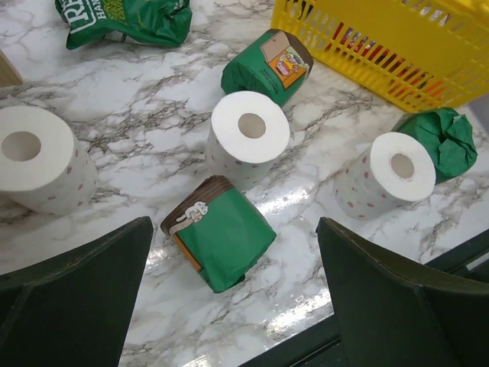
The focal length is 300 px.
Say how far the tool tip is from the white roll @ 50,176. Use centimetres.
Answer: Something like 28.1 centimetres.
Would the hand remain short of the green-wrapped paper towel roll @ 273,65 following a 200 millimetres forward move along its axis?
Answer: yes
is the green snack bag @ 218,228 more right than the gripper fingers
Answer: no
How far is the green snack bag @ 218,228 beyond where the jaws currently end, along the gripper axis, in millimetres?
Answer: Approximately 111 millimetres.
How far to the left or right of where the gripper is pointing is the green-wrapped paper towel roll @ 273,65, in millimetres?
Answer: 48 millimetres to the right, more or less.
